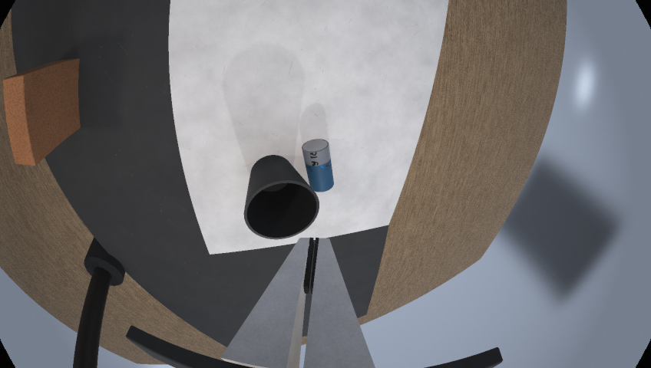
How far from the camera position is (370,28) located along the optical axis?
218 millimetres

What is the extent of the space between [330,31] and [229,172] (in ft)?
0.680

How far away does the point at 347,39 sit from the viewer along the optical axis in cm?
21.9

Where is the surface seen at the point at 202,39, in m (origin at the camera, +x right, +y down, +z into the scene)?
(-0.124, -0.145, 0.169)

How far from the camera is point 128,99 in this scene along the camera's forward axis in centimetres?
16.7

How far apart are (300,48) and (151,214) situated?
0.967 feet

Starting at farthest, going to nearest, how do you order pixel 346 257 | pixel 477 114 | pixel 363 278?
pixel 477 114, pixel 363 278, pixel 346 257

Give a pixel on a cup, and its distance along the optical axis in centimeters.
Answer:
(279, 201), 28.8 centimeters

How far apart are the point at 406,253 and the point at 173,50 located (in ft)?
9.309

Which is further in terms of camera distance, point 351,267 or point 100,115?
point 351,267

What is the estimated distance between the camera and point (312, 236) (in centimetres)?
38.5

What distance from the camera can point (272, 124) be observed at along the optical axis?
25.1 centimetres

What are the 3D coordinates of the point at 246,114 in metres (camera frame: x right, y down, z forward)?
(-0.089, -0.078, 0.233)

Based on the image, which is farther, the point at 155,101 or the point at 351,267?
the point at 351,267

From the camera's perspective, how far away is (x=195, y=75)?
18.7 centimetres

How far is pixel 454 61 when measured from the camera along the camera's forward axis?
4.142 ft

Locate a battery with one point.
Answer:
(318,165)

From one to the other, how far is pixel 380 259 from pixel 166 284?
1.613ft

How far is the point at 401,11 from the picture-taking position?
212 millimetres
